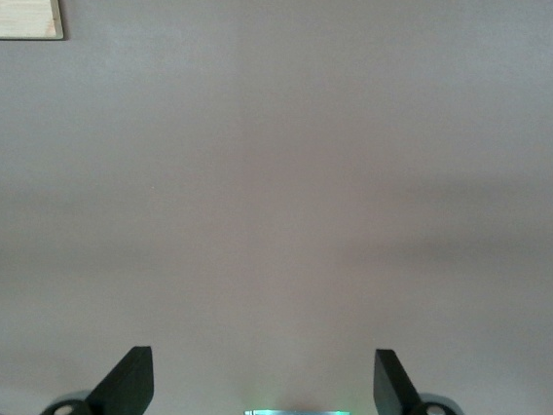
Q1. The spot at <103, 256>: more than 300 mm from the lens or not? True or false?
A1. true

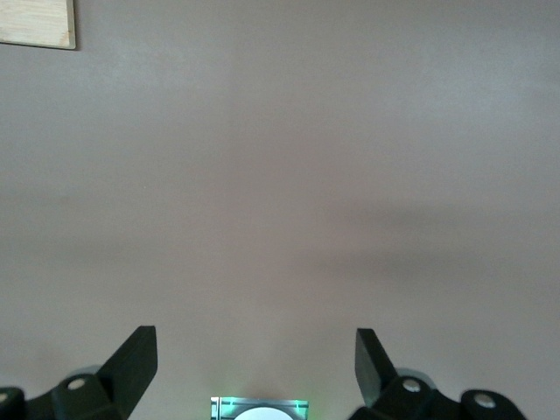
Q2. The spot at <285, 66>: more than 900 mm from the lens or not? True or false?
A2. false

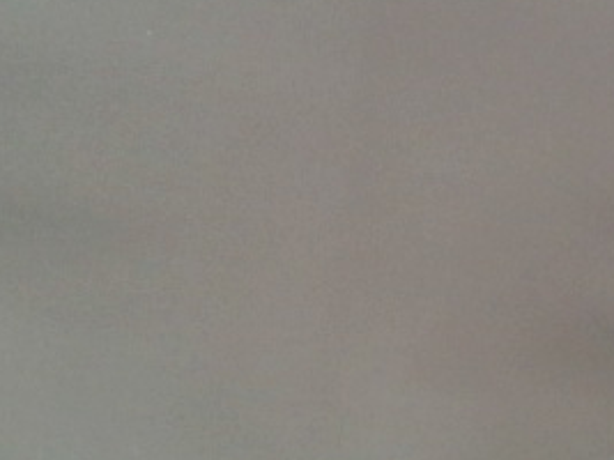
Q3. The spot at <608, 228>: more than 300 mm from the lens or not? True or false?
A3. true

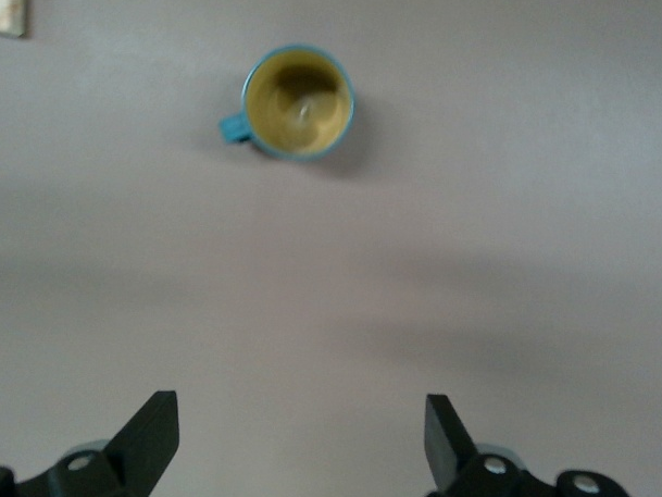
Q4. The spot at <41, 349>: more than 1000 mm from the lens or not? True or false?
A4. false

